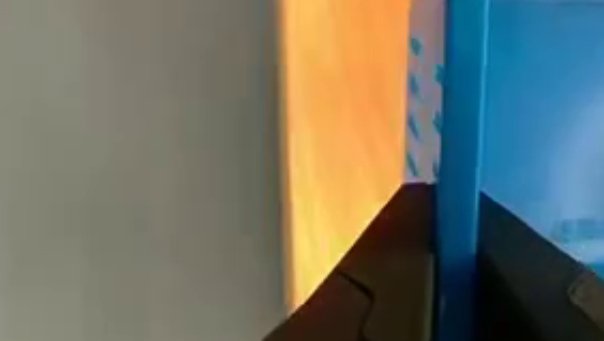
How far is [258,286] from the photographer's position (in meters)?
0.246

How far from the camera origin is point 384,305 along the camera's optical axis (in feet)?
0.223

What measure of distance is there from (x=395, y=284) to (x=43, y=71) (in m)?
0.183

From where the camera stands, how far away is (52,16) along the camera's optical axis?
0.741 feet

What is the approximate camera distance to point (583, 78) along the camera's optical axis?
0.450 ft

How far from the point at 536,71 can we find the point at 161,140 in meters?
0.137

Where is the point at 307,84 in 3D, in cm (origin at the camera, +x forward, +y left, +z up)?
(20.2, -0.2, 2.5)

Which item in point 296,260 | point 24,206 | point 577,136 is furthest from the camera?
point 24,206

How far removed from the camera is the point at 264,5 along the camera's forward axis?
243 mm

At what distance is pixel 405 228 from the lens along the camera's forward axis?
8.7 cm

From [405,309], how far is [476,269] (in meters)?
0.018

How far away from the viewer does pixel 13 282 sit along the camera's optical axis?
8.94 inches

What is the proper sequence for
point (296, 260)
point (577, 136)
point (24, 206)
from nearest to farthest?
point (577, 136), point (296, 260), point (24, 206)

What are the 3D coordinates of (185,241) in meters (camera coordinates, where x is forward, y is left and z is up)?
(0.239, 0.037, -0.023)

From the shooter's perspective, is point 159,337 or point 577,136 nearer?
point 577,136

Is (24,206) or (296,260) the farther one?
(24,206)

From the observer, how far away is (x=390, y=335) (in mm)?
63

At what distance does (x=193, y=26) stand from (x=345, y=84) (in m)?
0.063

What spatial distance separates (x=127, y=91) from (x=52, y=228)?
0.048 metres

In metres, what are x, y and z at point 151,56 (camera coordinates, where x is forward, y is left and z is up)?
(0.234, 0.049, 0.038)

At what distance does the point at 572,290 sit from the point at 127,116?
186 millimetres

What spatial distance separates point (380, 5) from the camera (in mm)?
206
